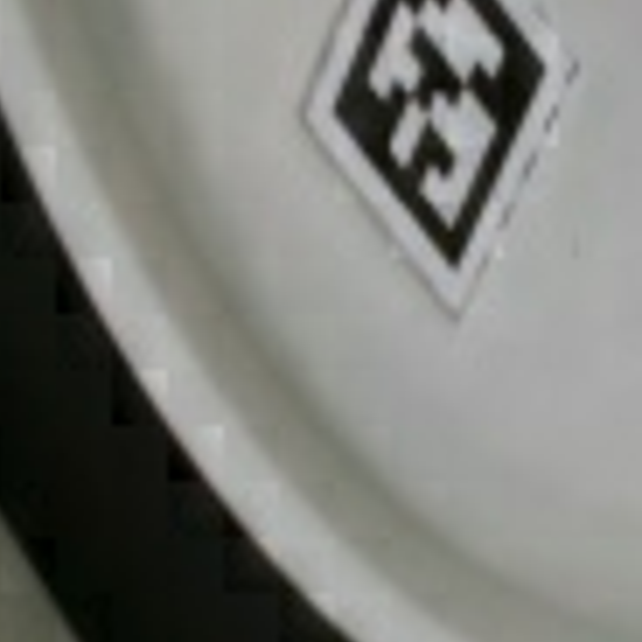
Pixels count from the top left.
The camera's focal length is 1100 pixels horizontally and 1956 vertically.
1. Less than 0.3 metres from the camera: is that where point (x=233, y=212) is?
yes
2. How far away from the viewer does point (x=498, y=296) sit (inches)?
5.7
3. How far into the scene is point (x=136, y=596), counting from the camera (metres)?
0.169
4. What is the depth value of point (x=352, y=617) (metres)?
0.142
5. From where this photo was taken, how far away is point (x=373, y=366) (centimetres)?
15.0
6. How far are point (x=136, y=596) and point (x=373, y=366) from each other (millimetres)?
43
